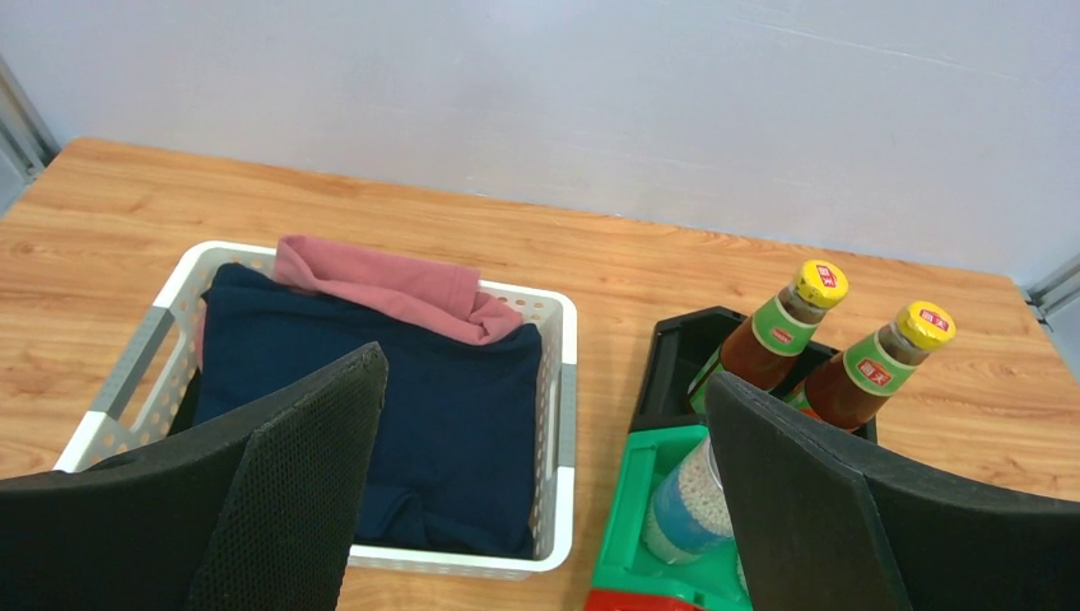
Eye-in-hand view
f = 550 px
If I'm looking through this camera, how far away is the pink cloth located at [422, 292]?
a. 818 mm b. 422 mm
Answer:
b. 422 mm
What is the longest measurement of the pink cloth located at [422, 292]?
a. 189 mm b. 98 mm c. 365 mm d. 51 mm
Answer:
a. 189 mm
I want to know how far the navy cloth located at [447, 493] is from the camera.
a. 369 mm b. 185 mm c. 93 mm
Answer:
a. 369 mm
I want to know how far the pink cloth located at [422, 292] is from the navy cloth located at [447, 493].
a. 150 mm b. 65 mm c. 99 mm d. 43 mm
Answer:
a. 150 mm
